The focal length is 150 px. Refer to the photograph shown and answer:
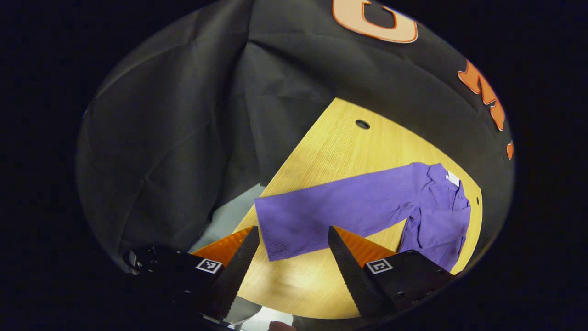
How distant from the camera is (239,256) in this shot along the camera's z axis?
86mm

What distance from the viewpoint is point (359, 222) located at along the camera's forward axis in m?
0.239

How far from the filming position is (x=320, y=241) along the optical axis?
215 mm

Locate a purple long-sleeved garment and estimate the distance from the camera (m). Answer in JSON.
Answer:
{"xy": [367, 206], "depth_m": 0.262}

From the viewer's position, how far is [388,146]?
0.392 metres

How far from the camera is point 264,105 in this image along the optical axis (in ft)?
2.146

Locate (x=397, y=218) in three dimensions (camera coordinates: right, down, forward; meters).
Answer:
(0.220, 0.119, 0.240)

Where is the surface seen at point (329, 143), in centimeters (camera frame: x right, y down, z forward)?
(9.2, -7.5, 37.0)

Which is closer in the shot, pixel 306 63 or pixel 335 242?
pixel 335 242

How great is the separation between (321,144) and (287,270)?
1.059 feet

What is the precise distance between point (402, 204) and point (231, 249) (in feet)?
1.153

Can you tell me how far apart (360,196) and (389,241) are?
0.127m

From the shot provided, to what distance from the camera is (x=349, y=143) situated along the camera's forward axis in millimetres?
379

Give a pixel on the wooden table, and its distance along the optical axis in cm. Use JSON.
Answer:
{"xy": [340, 142], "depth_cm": 37.6}

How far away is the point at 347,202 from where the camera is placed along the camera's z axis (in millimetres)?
266

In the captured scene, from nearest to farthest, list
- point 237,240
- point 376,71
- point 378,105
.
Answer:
point 237,240 < point 376,71 < point 378,105

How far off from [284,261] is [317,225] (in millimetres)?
90

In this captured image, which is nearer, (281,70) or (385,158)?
(385,158)

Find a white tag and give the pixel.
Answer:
(452,178)

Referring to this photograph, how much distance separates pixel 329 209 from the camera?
0.255 m
